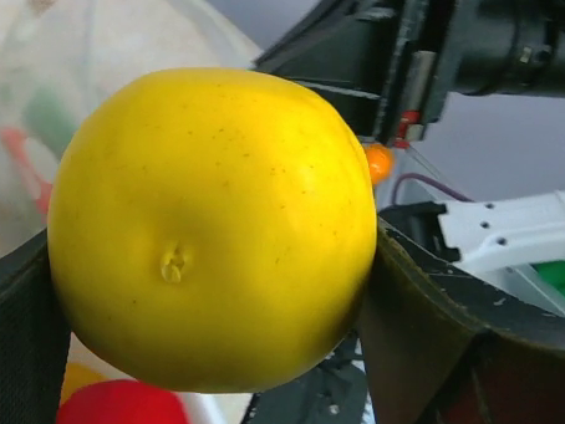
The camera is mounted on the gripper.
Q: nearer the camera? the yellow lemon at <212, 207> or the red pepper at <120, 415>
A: yellow lemon
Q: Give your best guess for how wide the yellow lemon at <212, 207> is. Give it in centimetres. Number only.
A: 6.7
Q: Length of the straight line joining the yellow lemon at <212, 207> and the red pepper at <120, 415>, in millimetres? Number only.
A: 203
